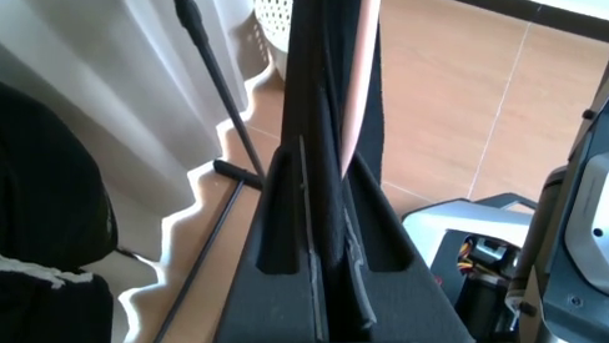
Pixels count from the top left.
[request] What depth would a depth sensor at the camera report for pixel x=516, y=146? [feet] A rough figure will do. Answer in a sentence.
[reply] That's 5 feet.
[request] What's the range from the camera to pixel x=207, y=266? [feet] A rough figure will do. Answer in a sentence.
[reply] Pixel x=207, y=266 sits about 4 feet away.
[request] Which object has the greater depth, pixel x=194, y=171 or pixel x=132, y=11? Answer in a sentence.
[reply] Pixel x=194, y=171 is farther.
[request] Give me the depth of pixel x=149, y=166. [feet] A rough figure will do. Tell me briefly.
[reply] Roughly 3 feet from the viewpoint.
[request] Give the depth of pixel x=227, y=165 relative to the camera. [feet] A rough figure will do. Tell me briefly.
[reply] 5 feet, roughly.
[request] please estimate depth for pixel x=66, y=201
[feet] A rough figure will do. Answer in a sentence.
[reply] It's roughly 2 feet from the lens.
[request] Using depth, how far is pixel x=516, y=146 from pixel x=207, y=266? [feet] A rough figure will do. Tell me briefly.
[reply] About 4 feet apart.
